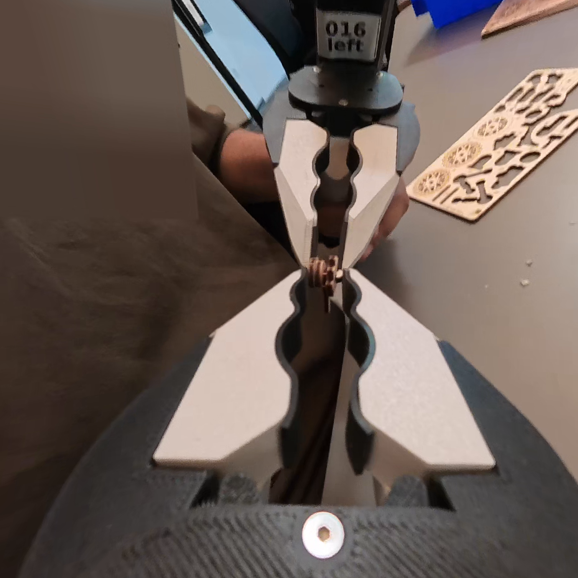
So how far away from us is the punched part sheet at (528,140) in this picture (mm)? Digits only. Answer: 255
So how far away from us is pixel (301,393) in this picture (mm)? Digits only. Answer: 238
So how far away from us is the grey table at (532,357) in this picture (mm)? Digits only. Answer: 160
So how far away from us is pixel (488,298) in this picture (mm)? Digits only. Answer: 195
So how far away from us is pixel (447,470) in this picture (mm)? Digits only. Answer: 59
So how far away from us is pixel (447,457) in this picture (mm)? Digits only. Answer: 60
